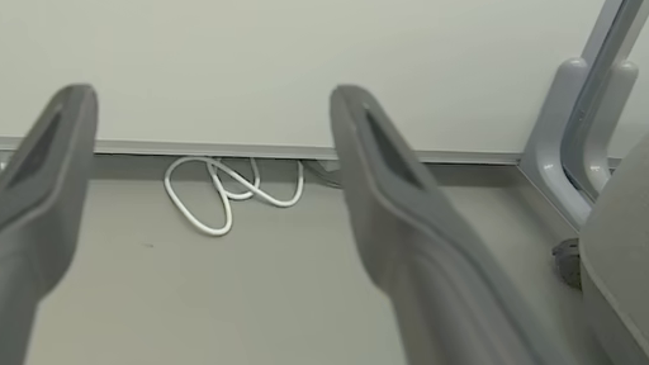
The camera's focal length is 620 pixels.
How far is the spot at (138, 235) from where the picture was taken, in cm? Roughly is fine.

Approximately 78 centimetres

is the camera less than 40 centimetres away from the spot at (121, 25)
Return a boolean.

False

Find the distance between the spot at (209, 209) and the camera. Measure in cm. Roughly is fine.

Approximately 84 centimetres

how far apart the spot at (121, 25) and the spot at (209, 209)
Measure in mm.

Approximately 281 millimetres

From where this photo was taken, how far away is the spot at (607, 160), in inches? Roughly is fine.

Approximately 40 inches

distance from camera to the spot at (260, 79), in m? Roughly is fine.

Approximately 0.78 metres

